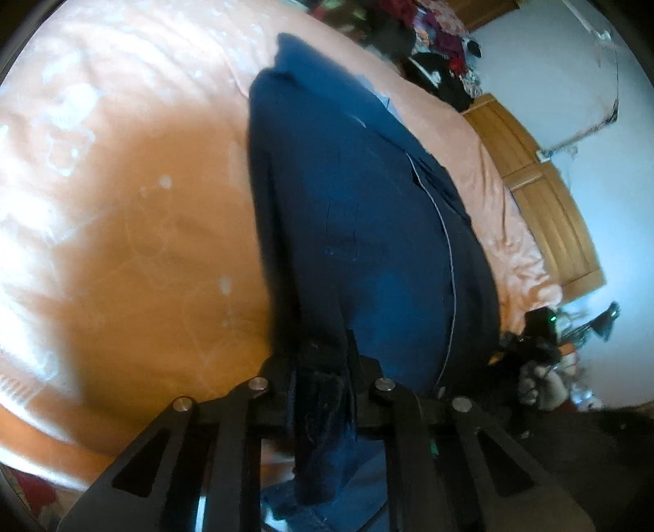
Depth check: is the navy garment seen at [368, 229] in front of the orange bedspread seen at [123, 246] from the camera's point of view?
No
